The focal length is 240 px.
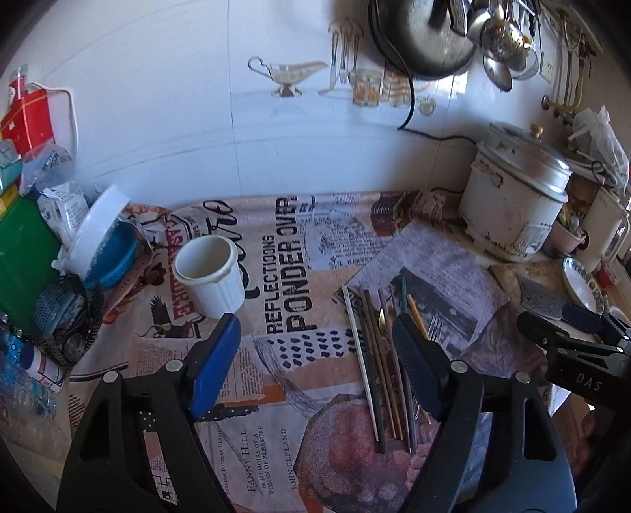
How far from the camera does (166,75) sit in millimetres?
266

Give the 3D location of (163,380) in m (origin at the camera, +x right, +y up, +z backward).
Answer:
(-0.052, -0.043, -0.062)

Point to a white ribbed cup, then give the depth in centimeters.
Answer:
(210, 277), 26.8 centimeters

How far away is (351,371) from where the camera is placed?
0.928ft

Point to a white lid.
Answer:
(89, 235)

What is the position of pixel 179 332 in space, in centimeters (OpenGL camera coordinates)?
(-20.2, -11.5, -30.4)

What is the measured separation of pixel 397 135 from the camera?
1.437ft

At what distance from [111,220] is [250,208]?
26.7 cm

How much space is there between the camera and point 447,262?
43.3 centimetres

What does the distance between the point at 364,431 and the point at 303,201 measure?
40.2cm

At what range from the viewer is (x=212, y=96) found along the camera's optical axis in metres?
0.320

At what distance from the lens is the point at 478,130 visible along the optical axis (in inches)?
17.41

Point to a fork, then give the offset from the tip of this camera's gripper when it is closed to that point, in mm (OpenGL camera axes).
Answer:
(434, 327), offset (181, -77, -197)

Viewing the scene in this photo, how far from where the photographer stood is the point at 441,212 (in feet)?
1.591

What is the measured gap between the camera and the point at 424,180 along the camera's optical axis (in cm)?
52.5

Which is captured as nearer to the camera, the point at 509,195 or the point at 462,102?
the point at 509,195

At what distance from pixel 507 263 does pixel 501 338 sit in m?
0.202

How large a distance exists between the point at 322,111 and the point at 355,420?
47.7cm

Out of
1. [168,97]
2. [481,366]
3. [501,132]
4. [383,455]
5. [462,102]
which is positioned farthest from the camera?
[462,102]

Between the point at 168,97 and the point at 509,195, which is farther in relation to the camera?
the point at 509,195

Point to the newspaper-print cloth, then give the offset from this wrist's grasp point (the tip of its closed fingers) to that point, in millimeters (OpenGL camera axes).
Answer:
(284,277), offset (-51, -3, -263)
